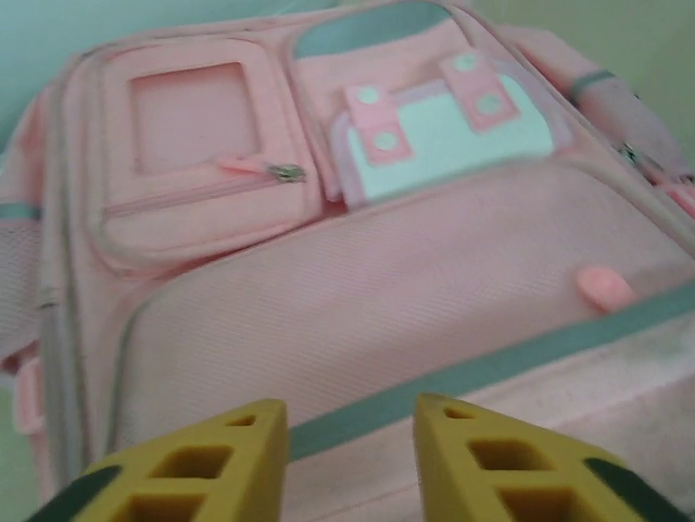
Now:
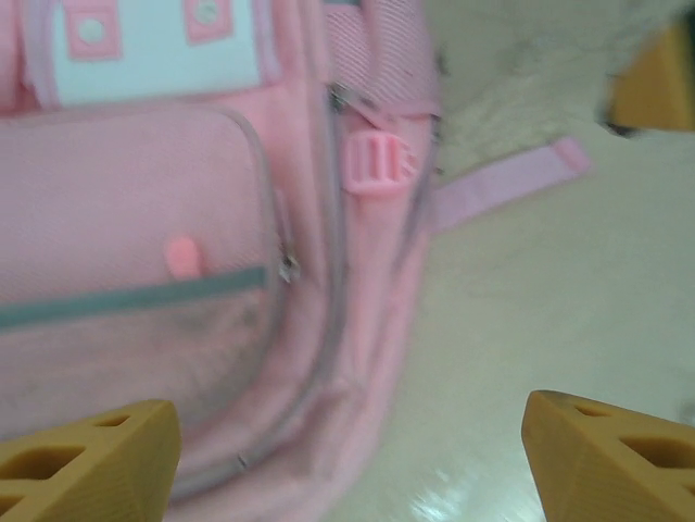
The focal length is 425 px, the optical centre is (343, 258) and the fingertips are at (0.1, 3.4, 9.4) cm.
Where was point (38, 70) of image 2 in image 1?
[346, 178]
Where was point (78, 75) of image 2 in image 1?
[380, 175]
